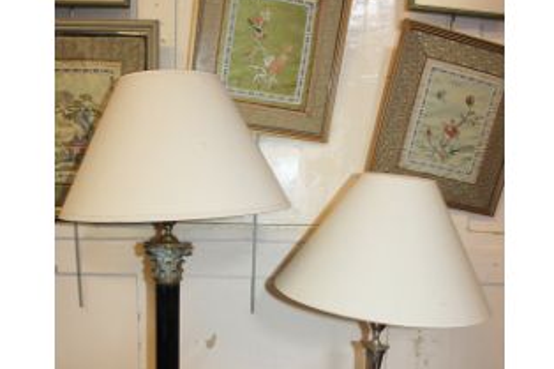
- true length of the framed embroidery picture seen at (445, 115): 1.2 ft
- farther object (the framed embroidery picture seen at (445, 115) | the silver plated table lamp seen at (383, 286)): the framed embroidery picture
- breadth of the framed embroidery picture seen at (445, 115): 0.8 ft
